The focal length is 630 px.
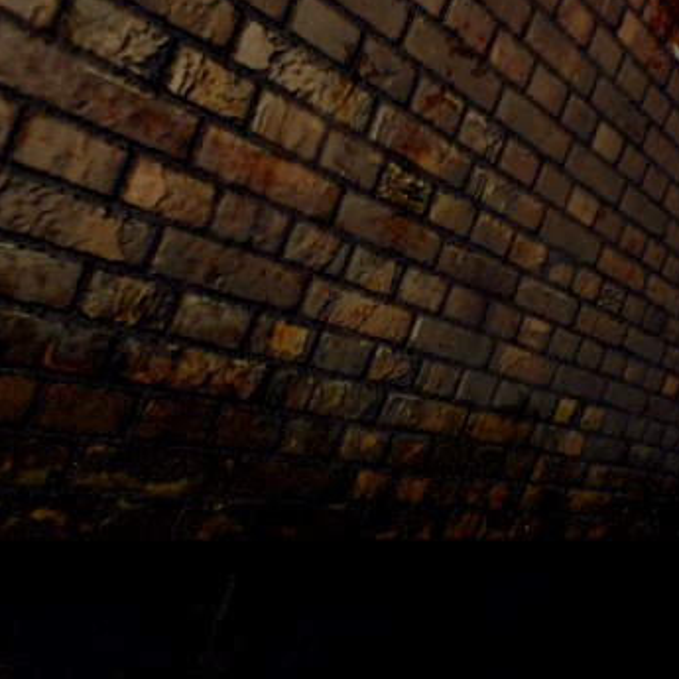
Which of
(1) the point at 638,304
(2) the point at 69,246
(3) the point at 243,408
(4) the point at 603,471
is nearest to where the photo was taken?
(2) the point at 69,246

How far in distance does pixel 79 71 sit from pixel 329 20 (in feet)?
1.45

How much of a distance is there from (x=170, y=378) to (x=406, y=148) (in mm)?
640

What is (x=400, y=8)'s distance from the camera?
1.13 metres

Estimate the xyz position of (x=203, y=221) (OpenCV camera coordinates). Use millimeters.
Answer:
(-227, -201, 1050)

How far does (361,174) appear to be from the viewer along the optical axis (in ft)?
3.95

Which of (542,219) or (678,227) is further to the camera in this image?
(678,227)

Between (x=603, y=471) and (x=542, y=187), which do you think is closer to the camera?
(x=542, y=187)

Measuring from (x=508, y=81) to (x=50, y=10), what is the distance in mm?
955

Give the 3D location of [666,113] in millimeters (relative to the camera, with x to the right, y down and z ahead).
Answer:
(968, -669, 1761)

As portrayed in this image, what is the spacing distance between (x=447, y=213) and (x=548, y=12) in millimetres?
527

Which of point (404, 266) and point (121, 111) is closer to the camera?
point (121, 111)

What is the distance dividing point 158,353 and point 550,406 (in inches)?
48.0

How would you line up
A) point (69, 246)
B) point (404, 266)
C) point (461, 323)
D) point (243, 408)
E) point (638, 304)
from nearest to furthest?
point (69, 246) → point (243, 408) → point (404, 266) → point (461, 323) → point (638, 304)

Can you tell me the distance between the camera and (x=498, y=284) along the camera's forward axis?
1558 millimetres

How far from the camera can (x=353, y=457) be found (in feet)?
4.74

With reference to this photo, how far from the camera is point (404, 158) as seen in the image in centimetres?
125

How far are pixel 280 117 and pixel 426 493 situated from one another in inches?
39.8

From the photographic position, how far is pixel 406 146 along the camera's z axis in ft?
4.09

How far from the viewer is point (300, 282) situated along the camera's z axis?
47.5 inches

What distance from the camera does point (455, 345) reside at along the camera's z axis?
5.02ft

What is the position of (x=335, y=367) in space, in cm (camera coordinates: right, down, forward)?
(-1, 5, 133)

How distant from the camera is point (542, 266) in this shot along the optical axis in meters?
1.64
